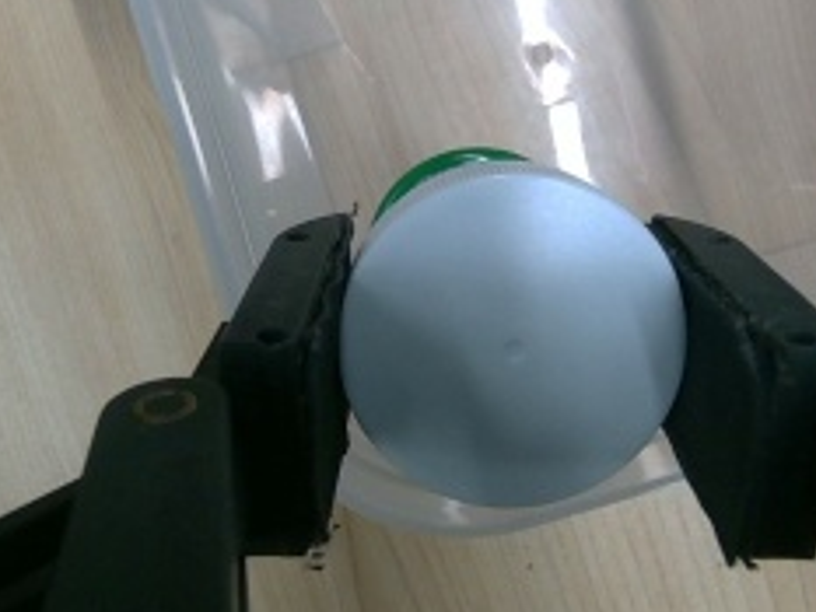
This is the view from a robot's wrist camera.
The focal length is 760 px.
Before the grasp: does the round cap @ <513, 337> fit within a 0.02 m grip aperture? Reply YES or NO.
NO
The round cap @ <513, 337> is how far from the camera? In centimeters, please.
8
